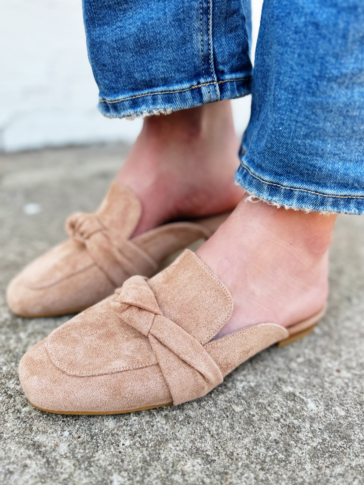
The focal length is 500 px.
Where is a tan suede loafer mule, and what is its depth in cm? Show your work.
Pixel: (145, 346)
Opposite edges: (21, 383), (322, 310)
Size in the image = sqrt((322 - 21)^2 + (383 - 310)^2) = 310 px
Physical size ≈ 22.0 cm
Distance = focal length * physical size / size in the image = 500 * 22.0 / 310 = 35.5 cm
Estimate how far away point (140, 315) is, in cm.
35.4
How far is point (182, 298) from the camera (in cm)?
36.4
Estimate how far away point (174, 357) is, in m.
0.349
